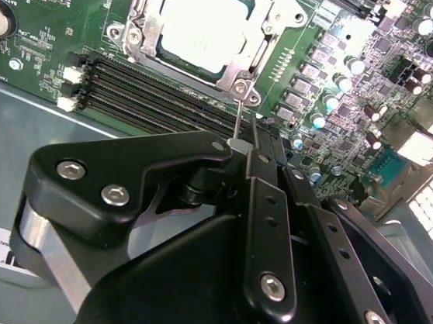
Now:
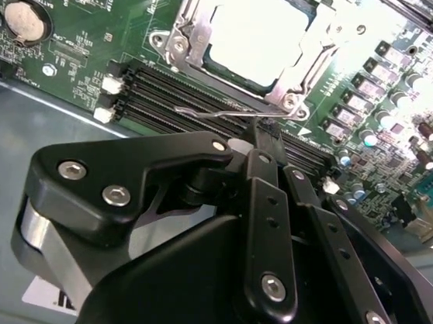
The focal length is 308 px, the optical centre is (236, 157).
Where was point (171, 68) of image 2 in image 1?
[128, 59]
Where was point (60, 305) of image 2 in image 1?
[8, 263]
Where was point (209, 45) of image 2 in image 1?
[161, 35]
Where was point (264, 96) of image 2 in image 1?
[215, 83]
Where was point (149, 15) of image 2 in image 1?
[105, 9]
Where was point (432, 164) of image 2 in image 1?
[379, 144]
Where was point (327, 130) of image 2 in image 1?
[278, 114]
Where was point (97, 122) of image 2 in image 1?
[62, 113]
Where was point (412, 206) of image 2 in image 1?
[368, 188]
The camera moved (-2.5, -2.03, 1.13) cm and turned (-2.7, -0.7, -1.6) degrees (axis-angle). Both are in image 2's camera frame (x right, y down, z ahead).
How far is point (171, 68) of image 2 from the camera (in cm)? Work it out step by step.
Same point in image 1: (128, 59)
Lens distortion: small
Without the rotation = (128, 59) rotated by (2.7, 0.7, 1.6) degrees = (133, 40)
Disparity in x = 133 - 171 = -38 px
Pixels from centre = 133 - 236 = -103 px
Depth = (focal length * move right - pixels from centre * move ahead) / disparity = (308 * (-2.5) - (-103) * 1.13) / (-38) = (-770 - (-116.39)) / (-38) = -653.61 / (-38) = 17.2 cm
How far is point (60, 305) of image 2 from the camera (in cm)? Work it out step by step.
Same point in image 1: (8, 263)
Lens distortion: small
Without the rotation = (8, 263) rotated by (2.7, 0.7, 1.6) degrees = (14, 240)
Disparity in y = 240 - 305 = -65 px
Pixels from centre = 240 - 157 = 83 px
Depth = (focal length * move down - pixels from centre * move ahead) / disparity = (308 * (-2.03) - 83 * 1.13) / (-65) = (-625.24 - 93.79) / (-65) = -719.03 / (-65) = 11.1 cm
